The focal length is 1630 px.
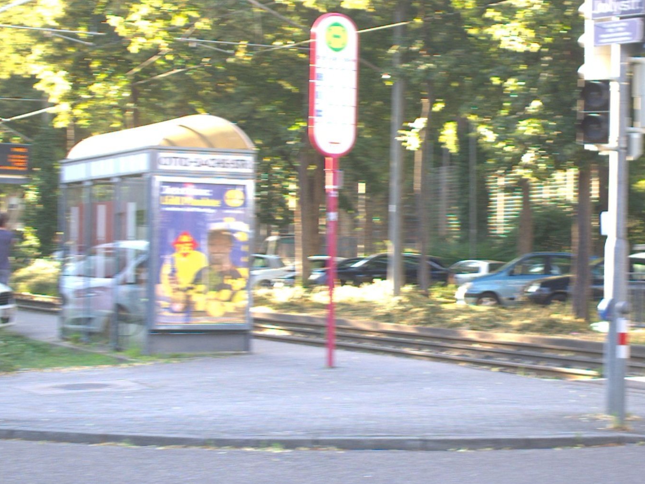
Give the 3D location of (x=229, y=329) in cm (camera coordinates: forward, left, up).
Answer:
(2030, 115, -108)

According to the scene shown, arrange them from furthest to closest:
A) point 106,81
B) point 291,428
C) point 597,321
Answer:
point 106,81, point 597,321, point 291,428

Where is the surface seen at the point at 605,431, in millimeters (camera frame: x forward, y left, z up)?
(12655, -2196, -1463)

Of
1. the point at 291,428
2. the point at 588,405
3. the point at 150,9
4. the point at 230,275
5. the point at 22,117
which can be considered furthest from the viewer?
the point at 22,117

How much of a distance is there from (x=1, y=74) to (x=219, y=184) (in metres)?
36.2

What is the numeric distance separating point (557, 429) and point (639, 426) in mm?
635

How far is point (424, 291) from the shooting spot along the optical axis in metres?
34.8

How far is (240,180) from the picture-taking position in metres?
20.4

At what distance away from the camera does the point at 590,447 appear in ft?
39.6

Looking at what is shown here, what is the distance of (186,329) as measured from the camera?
65.8ft

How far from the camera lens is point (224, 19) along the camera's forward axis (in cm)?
3702

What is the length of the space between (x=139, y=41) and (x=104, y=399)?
2955 cm

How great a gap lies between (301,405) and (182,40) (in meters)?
24.6

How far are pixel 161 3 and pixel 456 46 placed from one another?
23.6 ft

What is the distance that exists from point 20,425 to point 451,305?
21.6m

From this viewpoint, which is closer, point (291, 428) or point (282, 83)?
point (291, 428)

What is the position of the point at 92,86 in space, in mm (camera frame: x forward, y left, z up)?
(48119, 6744, 4539)

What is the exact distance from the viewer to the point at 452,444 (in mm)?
11868

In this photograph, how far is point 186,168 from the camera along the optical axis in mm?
20135

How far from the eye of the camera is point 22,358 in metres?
19.4

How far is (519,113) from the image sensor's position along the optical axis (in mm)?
35166

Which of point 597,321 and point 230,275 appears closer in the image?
point 230,275

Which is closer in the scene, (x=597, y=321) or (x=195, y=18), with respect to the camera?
(x=597, y=321)
